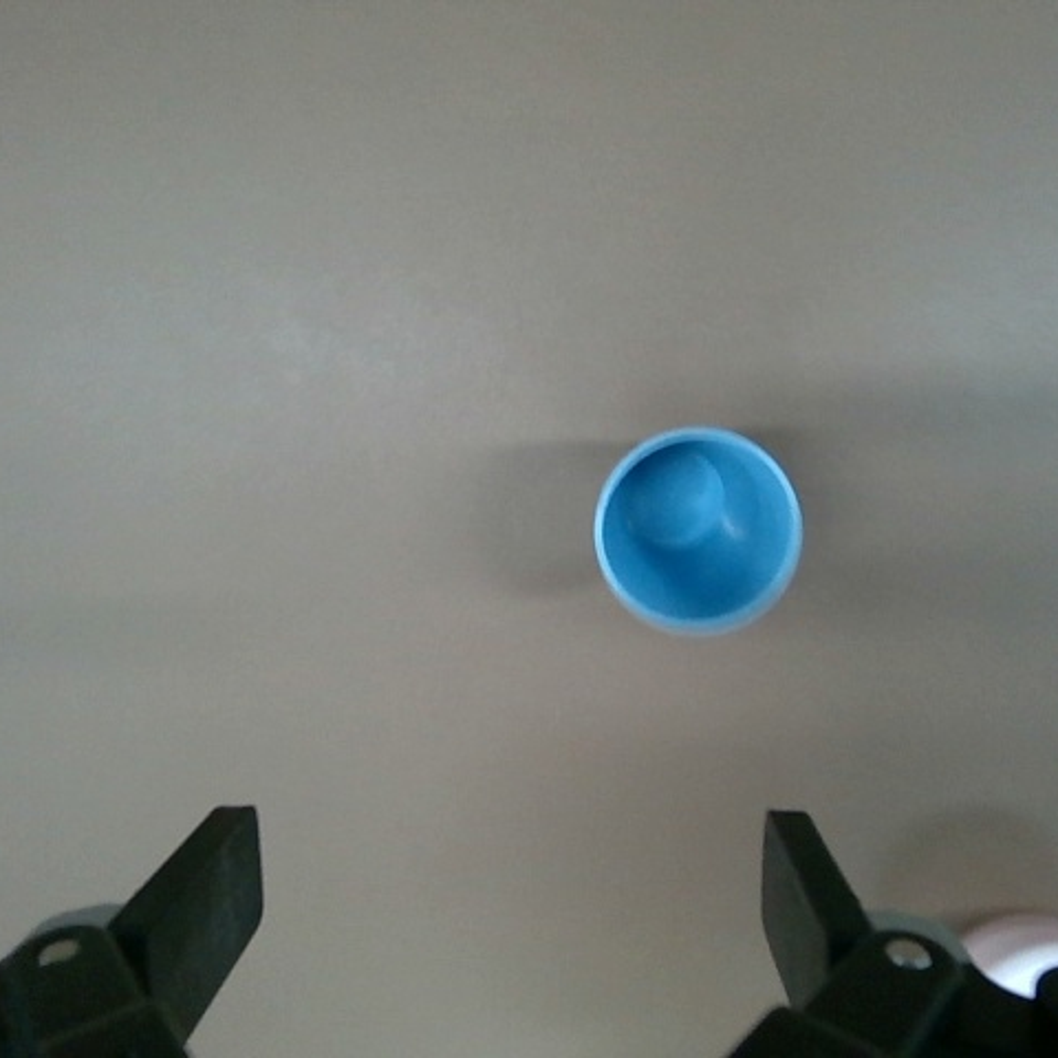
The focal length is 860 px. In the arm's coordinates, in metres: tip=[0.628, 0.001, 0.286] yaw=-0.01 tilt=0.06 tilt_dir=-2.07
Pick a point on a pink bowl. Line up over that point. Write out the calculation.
Pink bowl: pixel (1052, 948)
Spot straight below the gripper: (560, 581)
Offset right in the image: about 0.261 m
Offset up in the image: about -0.201 m
Image right, in the arm's axes = (cos(yaw), sin(yaw)) = (cos(-0.01), sin(-0.01)) = (1.000, -0.010)
Image up, in the arm's axes = (-sin(yaw), cos(yaw)) = (0.010, 1.000)
Move = offset right * image right + offset up * image up = 0.261 * (1.000, -0.010) + (-0.201) * (0.010, 1.000) = (0.259, -0.204) m
Goal = tip + move = (0.628, 0.001) + (0.259, -0.204) = (0.887, -0.203) m
Length of the move = sqrt(0.259^2 + (-0.204)^2) = 0.330 m
Lined up before moving (within 0.02 m)? 0.330 >= 0.02, so no
